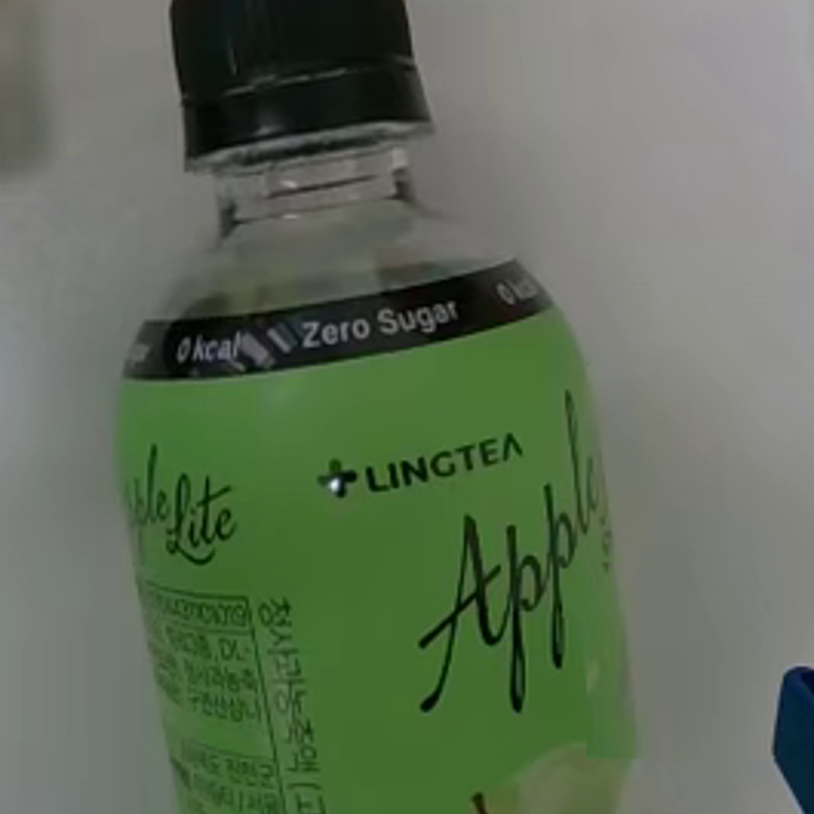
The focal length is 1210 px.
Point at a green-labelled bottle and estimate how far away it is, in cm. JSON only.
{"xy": [403, 735], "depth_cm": 13.4}
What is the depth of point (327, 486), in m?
0.130
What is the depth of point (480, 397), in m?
0.134
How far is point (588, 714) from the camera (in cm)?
14.2
